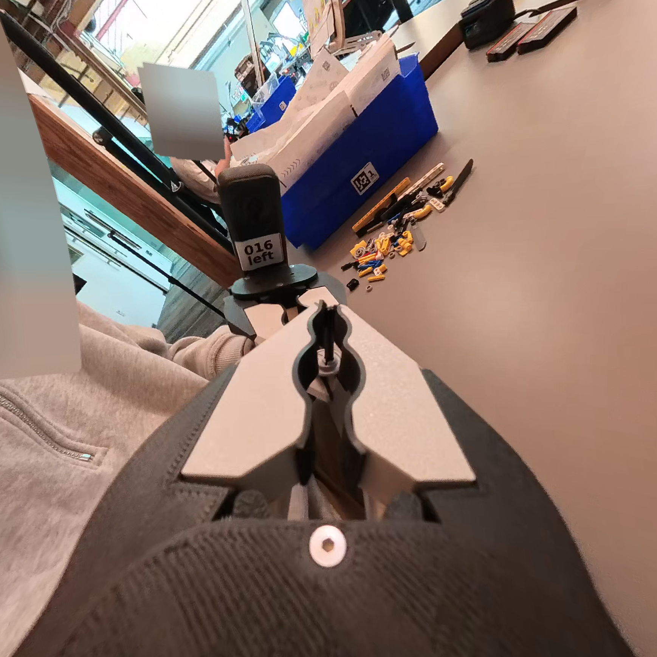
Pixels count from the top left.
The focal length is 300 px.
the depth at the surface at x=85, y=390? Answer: 22.3 cm
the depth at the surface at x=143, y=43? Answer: 463.2 cm
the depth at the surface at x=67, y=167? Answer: 144.0 cm
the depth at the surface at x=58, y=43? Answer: 427.3 cm
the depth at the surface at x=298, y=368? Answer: 9.5 cm
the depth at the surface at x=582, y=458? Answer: 16.0 cm
